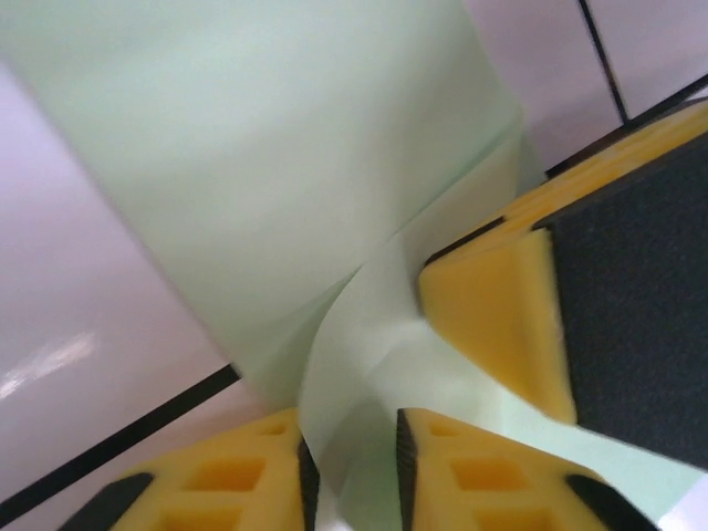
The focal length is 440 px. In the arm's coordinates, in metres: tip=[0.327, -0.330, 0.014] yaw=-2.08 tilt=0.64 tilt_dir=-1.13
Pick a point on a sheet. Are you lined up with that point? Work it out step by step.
Sheet: at (256, 166)
Spot straight below the gripper: (350, 421)
Error right in the image ≈ -0.022 m
Error up in the image ≈ 0.055 m
Image right, in the arm's axes = (cos(yaw), sin(yaw)) = (cos(-2.08), sin(-2.08)) = (-0.487, -0.873)
Image up, in the arm's axes = (-sin(yaw), cos(yaw)) = (0.873, -0.487)
Move = error right × image right + error up × image up = -0.022 × (-0.487, -0.873) + 0.055 × (0.873, -0.487) = (0.059, -0.008) m
New position = tip + move = (0.327, -0.330) + (0.059, -0.008) = (0.386, -0.338) m
Length of the move = √(0.059² + (-0.008)²) = 0.060 m
Lined up (within 0.02 m)? 0.060 ≥ 0.02, so no
